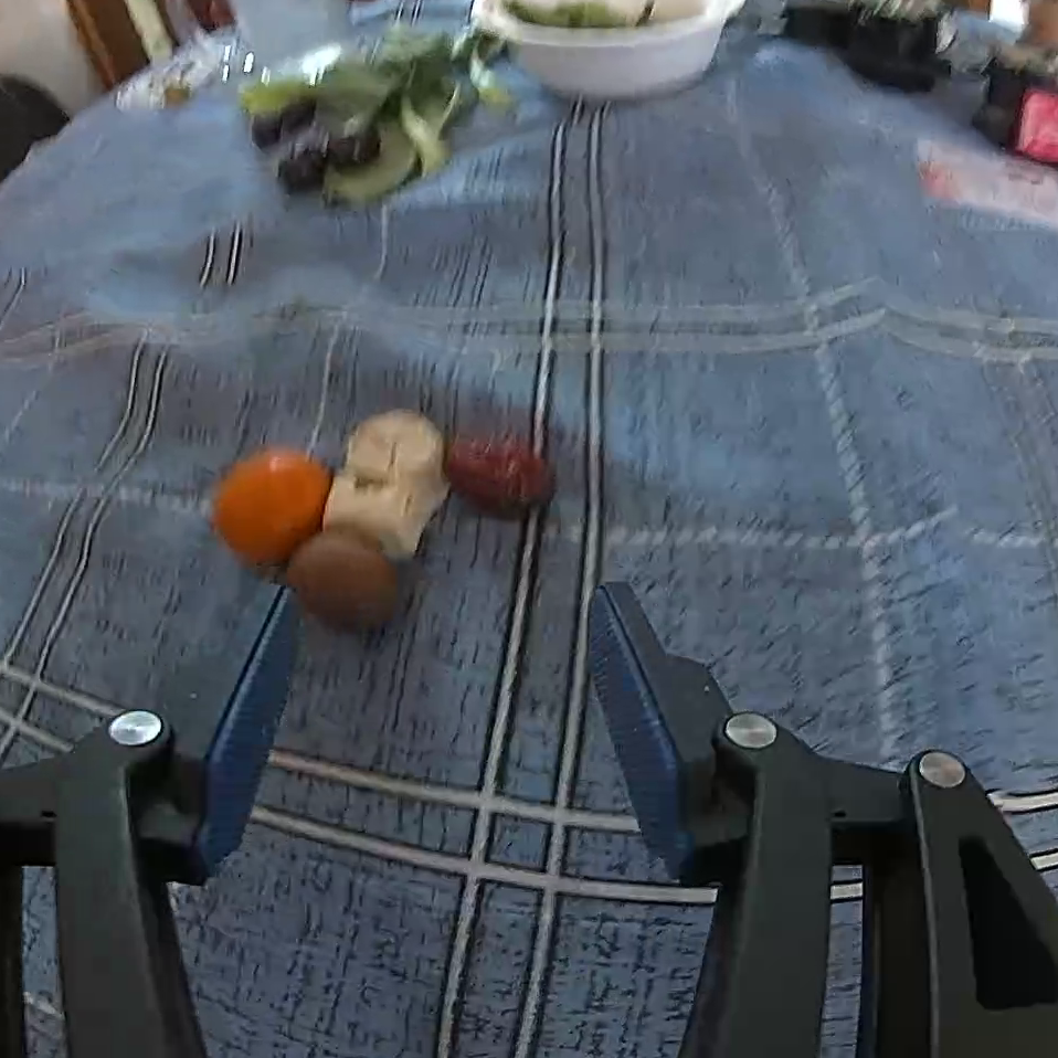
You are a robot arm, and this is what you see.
Would the test x > width / 2 evaluate to true for the brown kiwi?
Answer: no
Which way, left or right, is the wrong direction to pan the camera to centre the brown kiwi?
Answer: right
